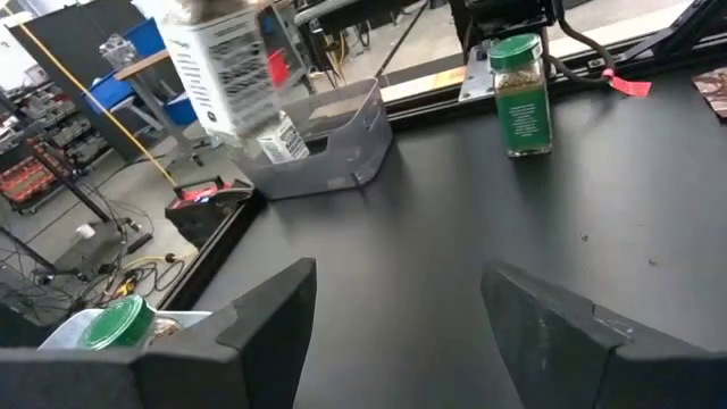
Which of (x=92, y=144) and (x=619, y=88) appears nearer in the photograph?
(x=619, y=88)

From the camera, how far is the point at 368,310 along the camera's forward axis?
0.988ft

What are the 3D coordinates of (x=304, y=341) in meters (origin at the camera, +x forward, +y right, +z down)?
(0.092, -0.015, 0.034)

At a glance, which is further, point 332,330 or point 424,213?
point 424,213

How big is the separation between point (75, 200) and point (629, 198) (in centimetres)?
501.5

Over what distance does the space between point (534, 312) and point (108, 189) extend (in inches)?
208.87

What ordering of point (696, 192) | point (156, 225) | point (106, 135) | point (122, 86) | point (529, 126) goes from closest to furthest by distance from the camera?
1. point (696, 192)
2. point (529, 126)
3. point (156, 225)
4. point (122, 86)
5. point (106, 135)

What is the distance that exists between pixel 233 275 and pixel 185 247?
2.314 m

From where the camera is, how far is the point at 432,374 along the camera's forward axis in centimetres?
23.9

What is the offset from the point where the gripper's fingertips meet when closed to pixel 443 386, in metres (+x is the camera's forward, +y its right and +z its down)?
(0.120, 0.038, 0.093)

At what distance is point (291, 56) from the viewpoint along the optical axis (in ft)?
10.774

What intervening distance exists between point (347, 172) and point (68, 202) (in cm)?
481.5

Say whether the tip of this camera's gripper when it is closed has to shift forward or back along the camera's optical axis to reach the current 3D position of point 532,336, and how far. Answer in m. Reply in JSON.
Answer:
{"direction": "back", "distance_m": 0.031}

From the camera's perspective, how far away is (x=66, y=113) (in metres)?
4.956

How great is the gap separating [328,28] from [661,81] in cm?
70.9

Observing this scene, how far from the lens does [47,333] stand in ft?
6.728

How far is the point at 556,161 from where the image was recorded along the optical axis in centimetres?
34.2

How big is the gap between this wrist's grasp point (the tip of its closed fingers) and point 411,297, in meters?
0.193

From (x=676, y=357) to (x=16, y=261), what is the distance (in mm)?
3664

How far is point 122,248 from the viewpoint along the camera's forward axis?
2865 mm

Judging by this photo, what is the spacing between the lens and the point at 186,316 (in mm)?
255

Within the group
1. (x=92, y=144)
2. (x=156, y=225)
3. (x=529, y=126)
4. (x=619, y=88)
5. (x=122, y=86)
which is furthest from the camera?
(x=92, y=144)

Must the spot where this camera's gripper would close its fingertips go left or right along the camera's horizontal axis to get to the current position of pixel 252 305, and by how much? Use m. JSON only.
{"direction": "left", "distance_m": 0.033}

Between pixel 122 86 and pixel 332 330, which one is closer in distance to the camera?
pixel 332 330

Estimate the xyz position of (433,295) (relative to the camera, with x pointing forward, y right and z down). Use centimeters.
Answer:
(28.6, 5.2, 6.8)

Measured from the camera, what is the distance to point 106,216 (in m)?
3.111

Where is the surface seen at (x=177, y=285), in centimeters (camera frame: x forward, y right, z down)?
(41.8, -21.6, 8.9)
